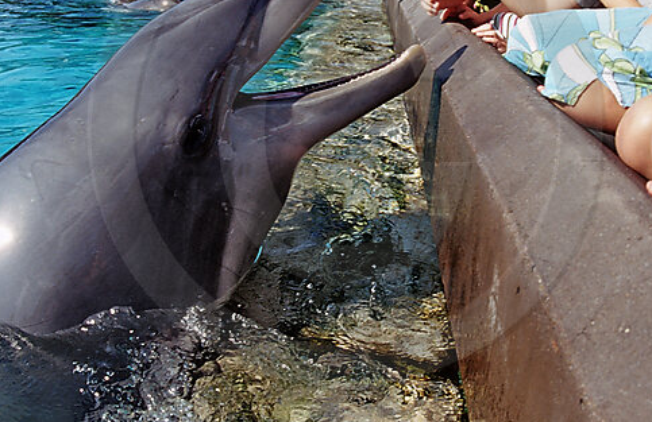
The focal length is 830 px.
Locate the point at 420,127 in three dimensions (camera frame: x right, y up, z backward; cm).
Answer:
(49, 44, -430)

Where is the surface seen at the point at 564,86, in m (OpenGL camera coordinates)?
(0.74, 0.38, -2.53)

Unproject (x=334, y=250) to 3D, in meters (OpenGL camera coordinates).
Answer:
(0.03, -0.14, -3.24)

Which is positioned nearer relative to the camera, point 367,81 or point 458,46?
point 367,81

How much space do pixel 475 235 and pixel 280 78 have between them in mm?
4784

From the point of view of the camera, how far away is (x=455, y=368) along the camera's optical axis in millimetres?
2431

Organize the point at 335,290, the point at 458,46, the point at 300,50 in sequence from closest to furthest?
the point at 335,290 < the point at 458,46 < the point at 300,50

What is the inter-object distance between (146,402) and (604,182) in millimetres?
1365

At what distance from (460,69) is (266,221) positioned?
40.6 inches

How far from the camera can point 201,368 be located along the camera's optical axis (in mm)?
2420

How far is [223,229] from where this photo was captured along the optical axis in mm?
2618

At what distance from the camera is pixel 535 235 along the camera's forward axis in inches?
65.8

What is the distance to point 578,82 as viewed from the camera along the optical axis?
249cm

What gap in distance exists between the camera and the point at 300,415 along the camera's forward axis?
2.25 meters

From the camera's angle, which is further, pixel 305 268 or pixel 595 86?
pixel 305 268

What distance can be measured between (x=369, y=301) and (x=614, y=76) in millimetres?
1095

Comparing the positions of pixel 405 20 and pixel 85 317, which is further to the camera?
pixel 405 20

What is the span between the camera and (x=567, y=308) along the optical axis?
1430 mm

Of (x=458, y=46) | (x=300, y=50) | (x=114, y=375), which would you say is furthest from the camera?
(x=300, y=50)

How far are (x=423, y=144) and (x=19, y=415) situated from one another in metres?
2.27

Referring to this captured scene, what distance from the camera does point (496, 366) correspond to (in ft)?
5.89

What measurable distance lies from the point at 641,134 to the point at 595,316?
733 millimetres

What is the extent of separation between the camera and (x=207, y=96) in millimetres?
2519
